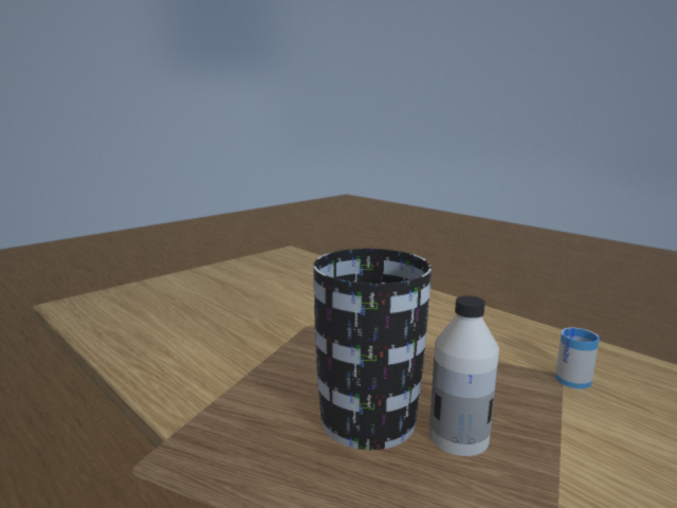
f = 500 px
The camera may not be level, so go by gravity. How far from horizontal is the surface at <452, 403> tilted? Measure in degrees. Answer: 90°
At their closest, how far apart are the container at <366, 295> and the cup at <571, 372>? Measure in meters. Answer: 0.220 meters
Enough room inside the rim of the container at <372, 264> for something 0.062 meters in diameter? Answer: yes
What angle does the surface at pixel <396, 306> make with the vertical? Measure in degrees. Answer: 0°
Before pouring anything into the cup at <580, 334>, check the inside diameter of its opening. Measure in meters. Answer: 0.042 meters
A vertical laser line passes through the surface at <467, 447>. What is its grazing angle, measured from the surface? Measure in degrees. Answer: 1°
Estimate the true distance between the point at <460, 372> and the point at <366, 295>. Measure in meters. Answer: 0.129 meters
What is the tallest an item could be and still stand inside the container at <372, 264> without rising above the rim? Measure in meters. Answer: 0.191 meters
